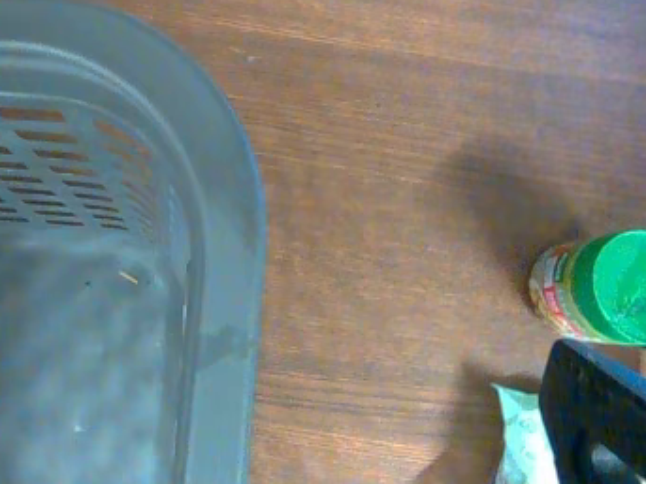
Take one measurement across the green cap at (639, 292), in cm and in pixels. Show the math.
Actual size: about 6.5 cm
Edges: (639, 230), (639, 343)
Size in the image = 343 - 230 = 113 px
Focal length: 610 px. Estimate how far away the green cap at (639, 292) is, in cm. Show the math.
Depth = focal length * actual size / size in the image = 610 * 6.5 / 113 = 35.1 cm
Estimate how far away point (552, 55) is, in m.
0.481
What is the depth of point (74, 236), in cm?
40.7
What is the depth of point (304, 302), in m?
0.433
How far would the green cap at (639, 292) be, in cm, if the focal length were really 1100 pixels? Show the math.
Depth = focal length * actual size / size in the image = 1100 * 6.5 / 113 = 63.3 cm
